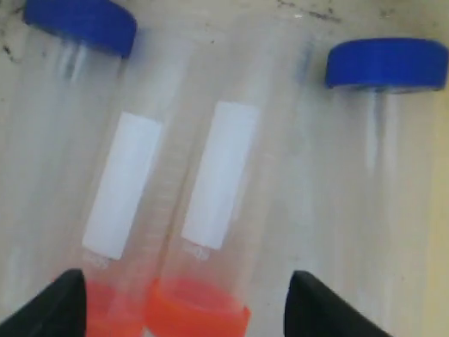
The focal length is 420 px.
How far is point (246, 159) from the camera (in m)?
0.154
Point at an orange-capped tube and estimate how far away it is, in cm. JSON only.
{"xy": [198, 313], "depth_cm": 13.4}
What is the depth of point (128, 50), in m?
0.146
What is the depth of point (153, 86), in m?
0.151
